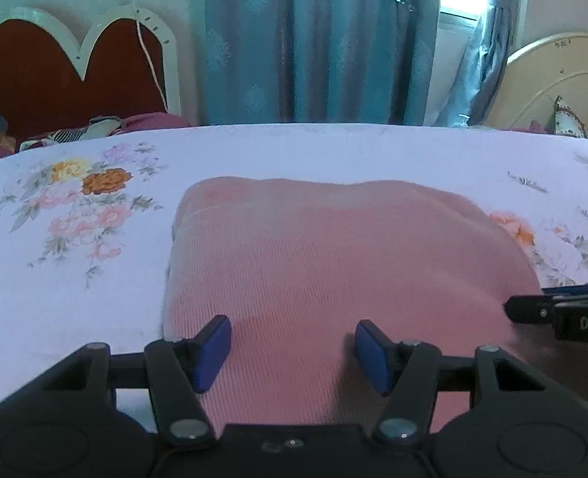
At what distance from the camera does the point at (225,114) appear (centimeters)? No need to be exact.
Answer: Roughly 122cm
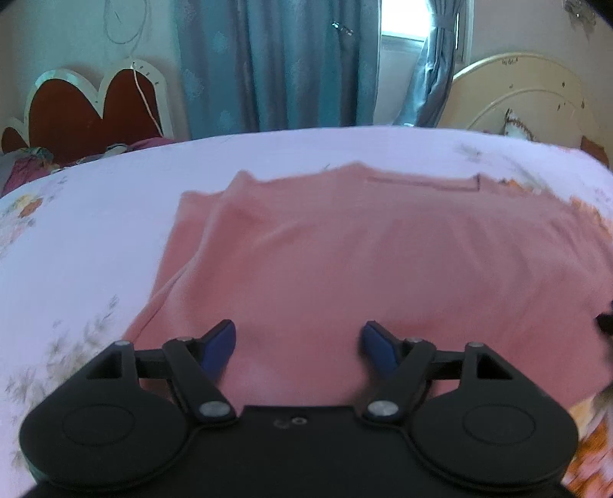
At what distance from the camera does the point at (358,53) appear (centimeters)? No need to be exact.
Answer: Roughly 91cm
